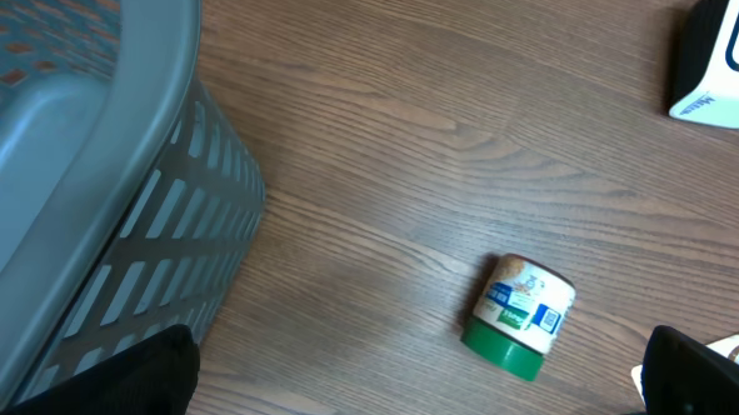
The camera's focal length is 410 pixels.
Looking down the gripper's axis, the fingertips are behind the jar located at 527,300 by 176 mm.
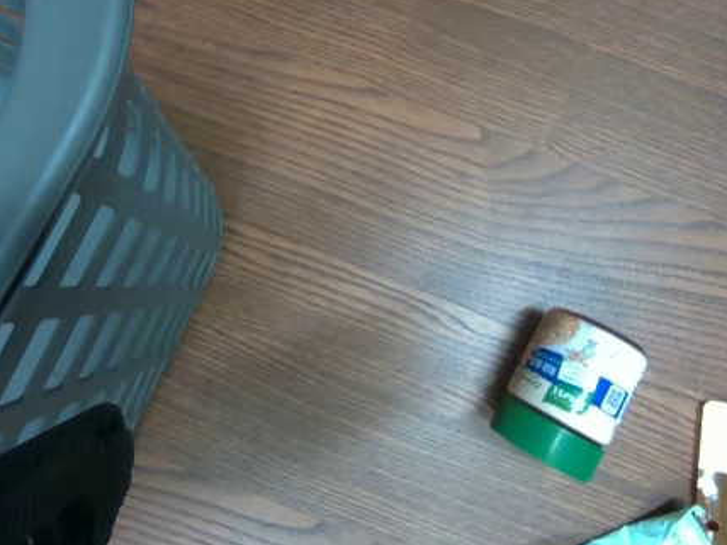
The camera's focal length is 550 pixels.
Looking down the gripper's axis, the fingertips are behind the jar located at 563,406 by 165 mm.
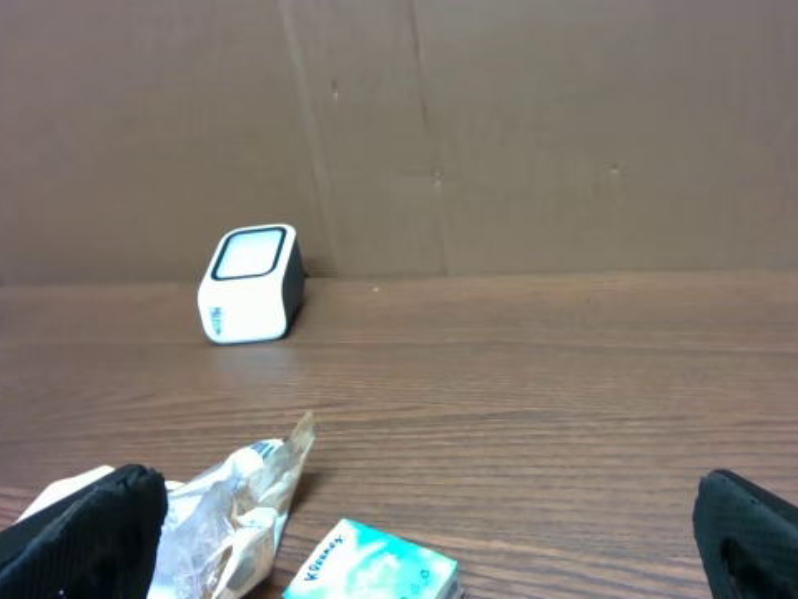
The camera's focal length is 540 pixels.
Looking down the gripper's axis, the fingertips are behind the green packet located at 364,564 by 114 mm.
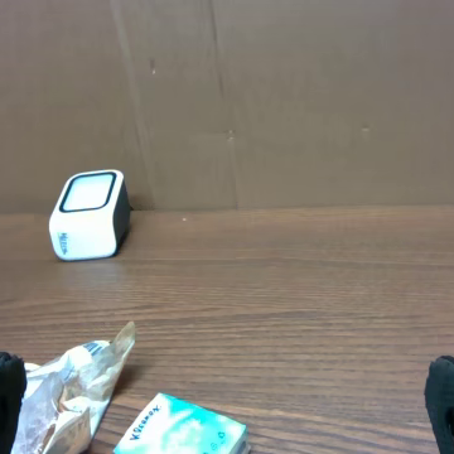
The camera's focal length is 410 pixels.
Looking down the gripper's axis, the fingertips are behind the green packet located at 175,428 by 114 mm.
